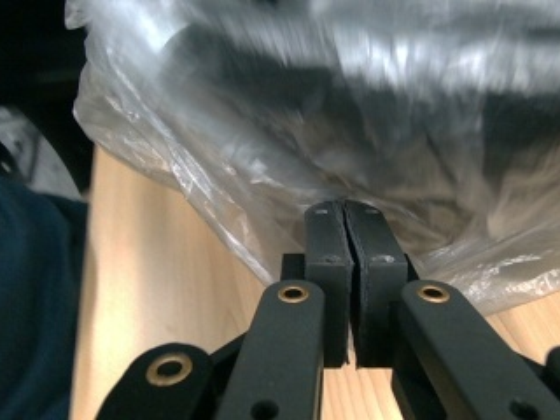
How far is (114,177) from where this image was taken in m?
0.426

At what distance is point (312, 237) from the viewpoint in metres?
0.090

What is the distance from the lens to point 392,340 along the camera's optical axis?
0.078 meters

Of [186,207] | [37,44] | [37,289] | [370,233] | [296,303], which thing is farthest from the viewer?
[37,44]

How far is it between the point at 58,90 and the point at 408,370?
49.1 cm

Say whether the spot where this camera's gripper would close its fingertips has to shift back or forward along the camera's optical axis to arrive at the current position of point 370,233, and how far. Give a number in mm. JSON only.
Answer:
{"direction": "back", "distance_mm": 22}

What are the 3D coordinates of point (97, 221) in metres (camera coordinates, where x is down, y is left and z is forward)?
(0.011, 0.183, 0.397)

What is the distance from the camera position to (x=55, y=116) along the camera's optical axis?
49.4 centimetres

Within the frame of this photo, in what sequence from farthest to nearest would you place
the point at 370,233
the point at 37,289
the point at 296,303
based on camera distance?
the point at 37,289
the point at 370,233
the point at 296,303

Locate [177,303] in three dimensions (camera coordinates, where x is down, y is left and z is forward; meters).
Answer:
(0.081, 0.087, 0.335)

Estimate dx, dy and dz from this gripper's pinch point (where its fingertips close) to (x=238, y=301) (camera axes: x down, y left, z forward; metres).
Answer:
(0.072, 0.052, 0.215)

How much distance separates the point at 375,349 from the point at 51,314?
1.079 feet

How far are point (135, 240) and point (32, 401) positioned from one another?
0.147 metres

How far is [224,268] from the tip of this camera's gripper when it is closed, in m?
0.248

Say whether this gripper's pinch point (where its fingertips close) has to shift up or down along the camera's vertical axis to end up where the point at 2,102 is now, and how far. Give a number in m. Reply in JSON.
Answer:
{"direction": "up", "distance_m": 0.128}

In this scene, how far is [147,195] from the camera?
406 mm

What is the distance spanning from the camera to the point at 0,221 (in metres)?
0.332

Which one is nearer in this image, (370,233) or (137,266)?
(370,233)

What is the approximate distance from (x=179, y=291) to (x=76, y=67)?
0.284 meters

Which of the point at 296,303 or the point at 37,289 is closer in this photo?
the point at 296,303

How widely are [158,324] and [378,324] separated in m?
0.284

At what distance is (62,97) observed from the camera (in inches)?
17.95

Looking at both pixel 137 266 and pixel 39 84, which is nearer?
pixel 137 266

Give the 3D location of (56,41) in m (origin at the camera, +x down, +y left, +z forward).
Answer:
(-0.200, 0.263, 0.469)

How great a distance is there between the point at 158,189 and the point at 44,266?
0.123 metres

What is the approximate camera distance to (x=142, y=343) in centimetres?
31.9

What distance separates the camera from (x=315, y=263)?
0.079 metres
